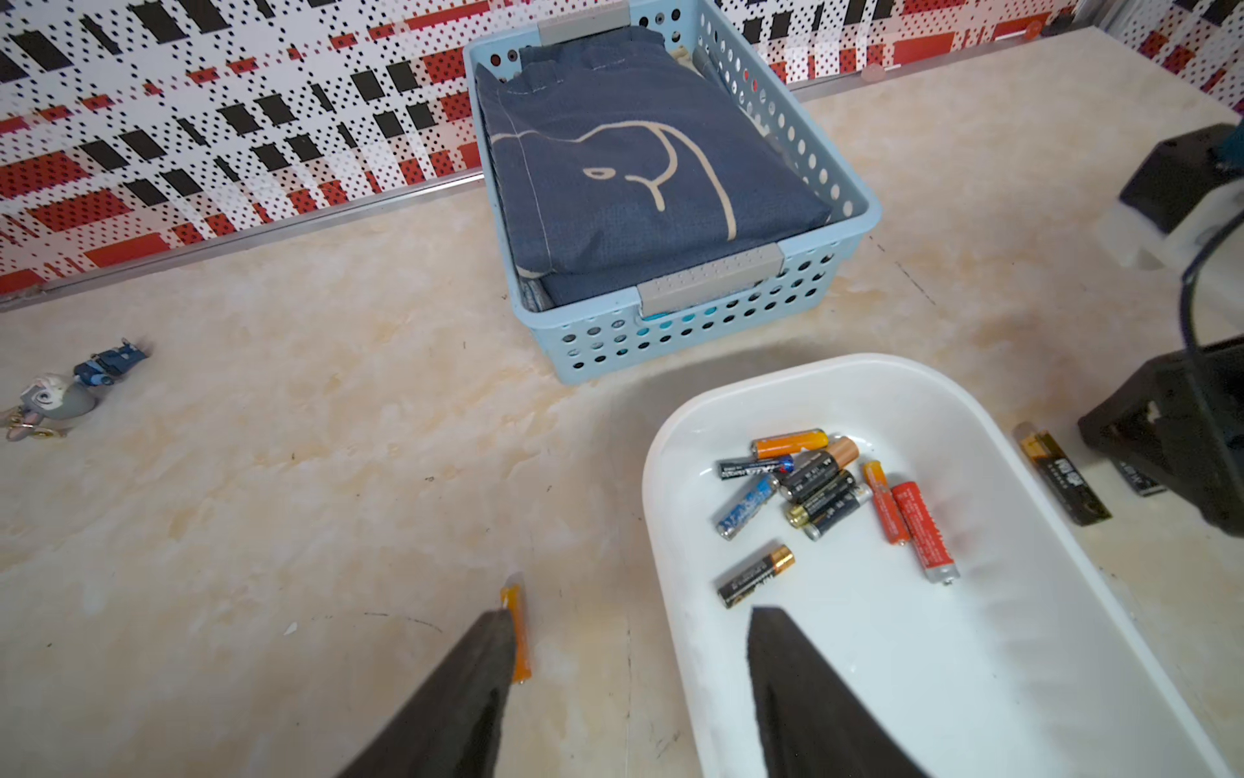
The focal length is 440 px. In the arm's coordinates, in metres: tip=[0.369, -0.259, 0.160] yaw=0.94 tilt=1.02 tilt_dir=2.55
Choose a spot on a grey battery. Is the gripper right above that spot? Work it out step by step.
Grey battery: at (840, 509)
Where the gripper would land: (648, 653)
Gap right in the image ≈ 0.107 m
Gap up in the image ≈ 0.063 m
Image right, in the arm's axes = (cos(yaw), sin(yaw)) = (cos(0.94), sin(0.94)) = (0.590, 0.808)
Image up, in the arm's axes = (-sin(yaw), cos(yaw)) = (-0.808, 0.590)
Move = gap right × image right + gap up × image up = 0.107 × (0.590, 0.808) + 0.063 × (-0.808, 0.590) = (0.012, 0.124) m
New position = tip + move = (0.369, -0.259) + (0.012, 0.124) = (0.381, -0.135) m
Length of the move = √(0.012² + 0.124²) = 0.125 m
Lined up (within 0.02 m)? 0.125 ≥ 0.02, so no
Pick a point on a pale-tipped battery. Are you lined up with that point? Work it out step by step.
Pale-tipped battery: at (762, 490)
Where the gripper would land: (648, 653)
Gap right in the image ≈ 0.067 m
Gap up in the image ≈ 0.075 m
Image right, in the arm's axes = (cos(yaw), sin(yaw)) = (cos(0.94), sin(0.94)) = (0.590, 0.808)
Image up, in the arm's axes = (-sin(yaw), cos(yaw)) = (-0.808, 0.590)
Move = gap right × image right + gap up × image up = 0.067 × (0.590, 0.808) + 0.075 × (-0.808, 0.590) = (-0.021, 0.098) m
New position = tip + move = (0.369, -0.259) + (-0.021, 0.098) = (0.348, -0.161) m
Length of the move = √((-0.021)² + 0.098²) = 0.100 m
Lined up (within 0.02 m)? 0.100 ≥ 0.02, so no
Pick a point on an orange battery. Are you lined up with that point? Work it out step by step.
Orange battery: at (887, 509)
Where the gripper would land: (648, 653)
Gap right in the image ≈ 0.133 m
Gap up in the image ≈ 0.062 m
Image right, in the arm's axes = (cos(yaw), sin(yaw)) = (cos(0.94), sin(0.94)) = (0.590, 0.808)
Image up, in the arm's axes = (-sin(yaw), cos(yaw)) = (-0.808, 0.590)
Move = gap right × image right + gap up × image up = 0.133 × (0.590, 0.808) + 0.062 × (-0.808, 0.590) = (0.028, 0.144) m
New position = tip + move = (0.369, -0.259) + (0.028, 0.144) = (0.397, -0.115) m
Length of the move = √(0.028² + 0.144²) = 0.147 m
Lined up (within 0.02 m)? 0.147 ≥ 0.02, so no
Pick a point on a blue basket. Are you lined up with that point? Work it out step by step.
Blue basket: at (598, 336)
Where the gripper would land: (648, 653)
Gap right in the image ≈ -0.024 m
Gap up in the image ≈ 0.151 m
Image right, in the arm's axes = (cos(yaw), sin(yaw)) = (cos(0.94), sin(0.94)) = (0.590, 0.808)
Image up, in the arm's axes = (-sin(yaw), cos(yaw)) = (-0.808, 0.590)
Move = gap right × image right + gap up × image up = -0.024 × (0.590, 0.808) + 0.151 × (-0.808, 0.590) = (-0.136, 0.070) m
New position = tip + move = (0.369, -0.259) + (-0.136, 0.070) = (0.233, -0.189) m
Length of the move = √((-0.136)² + 0.070²) = 0.153 m
Lined up (within 0.02 m)? 0.153 ≥ 0.02, so no
